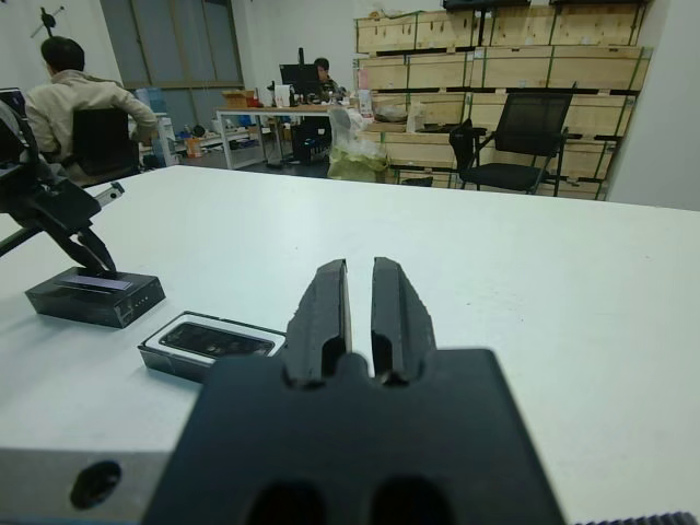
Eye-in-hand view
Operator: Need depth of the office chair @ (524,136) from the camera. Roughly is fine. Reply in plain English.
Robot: It's about 2.1m away.
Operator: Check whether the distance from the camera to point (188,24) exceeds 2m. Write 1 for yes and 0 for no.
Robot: 1
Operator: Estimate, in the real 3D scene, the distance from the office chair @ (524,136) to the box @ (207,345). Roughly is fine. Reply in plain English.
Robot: Roughly 2.4m.
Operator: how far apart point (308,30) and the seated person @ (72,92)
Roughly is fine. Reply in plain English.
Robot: Roughly 3.2m.
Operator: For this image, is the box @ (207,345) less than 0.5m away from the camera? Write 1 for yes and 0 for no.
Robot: 1
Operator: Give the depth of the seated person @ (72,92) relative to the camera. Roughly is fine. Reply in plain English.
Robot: 1.5m.
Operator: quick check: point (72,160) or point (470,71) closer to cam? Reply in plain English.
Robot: Point (72,160) sits closer.
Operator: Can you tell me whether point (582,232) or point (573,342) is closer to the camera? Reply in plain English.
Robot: It looks like point (573,342) is nearer.
